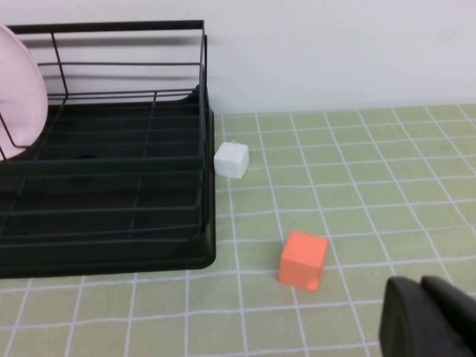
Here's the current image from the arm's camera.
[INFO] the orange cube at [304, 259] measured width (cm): 3.6
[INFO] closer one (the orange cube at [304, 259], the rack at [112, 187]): orange cube
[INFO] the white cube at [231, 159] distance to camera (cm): 50.7
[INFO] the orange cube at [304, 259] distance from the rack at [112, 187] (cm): 21.9
